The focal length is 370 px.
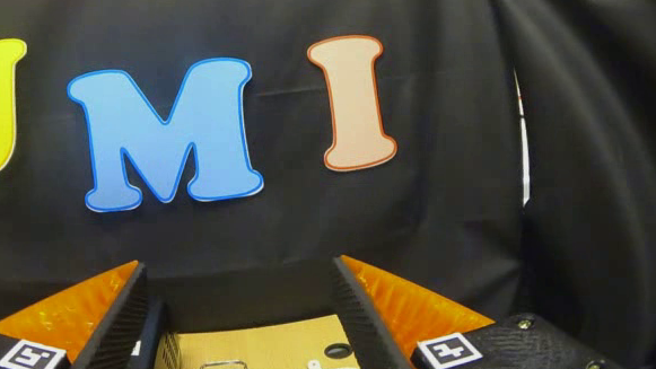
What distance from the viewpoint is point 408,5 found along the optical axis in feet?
2.266

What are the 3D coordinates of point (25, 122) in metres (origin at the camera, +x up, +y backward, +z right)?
(0.107, -0.494, -0.560)

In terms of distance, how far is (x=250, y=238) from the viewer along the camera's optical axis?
27.29 inches

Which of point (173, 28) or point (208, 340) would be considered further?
point (208, 340)

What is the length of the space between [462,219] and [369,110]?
347mm

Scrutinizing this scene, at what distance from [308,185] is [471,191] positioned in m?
0.358

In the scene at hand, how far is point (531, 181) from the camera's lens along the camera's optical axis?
2.227 feet

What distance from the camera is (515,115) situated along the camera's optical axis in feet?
2.292

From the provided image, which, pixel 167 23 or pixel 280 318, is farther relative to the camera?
pixel 280 318

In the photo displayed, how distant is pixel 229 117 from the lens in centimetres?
63.1

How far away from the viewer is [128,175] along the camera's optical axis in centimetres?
59.3

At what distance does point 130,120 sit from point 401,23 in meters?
0.599

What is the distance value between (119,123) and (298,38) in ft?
1.279

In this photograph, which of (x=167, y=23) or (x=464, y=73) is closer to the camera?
(x=167, y=23)

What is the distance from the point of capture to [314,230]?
28.78 inches

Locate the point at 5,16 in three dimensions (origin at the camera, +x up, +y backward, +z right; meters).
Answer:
(0.354, -0.420, -0.624)

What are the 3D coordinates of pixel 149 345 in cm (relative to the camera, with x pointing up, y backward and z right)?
(-27.3, -42.0, -22.2)

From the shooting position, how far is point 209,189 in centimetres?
64.7

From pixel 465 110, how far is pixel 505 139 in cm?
11.6

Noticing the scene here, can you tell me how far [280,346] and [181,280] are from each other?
25.5 centimetres

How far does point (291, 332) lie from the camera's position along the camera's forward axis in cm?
71.5
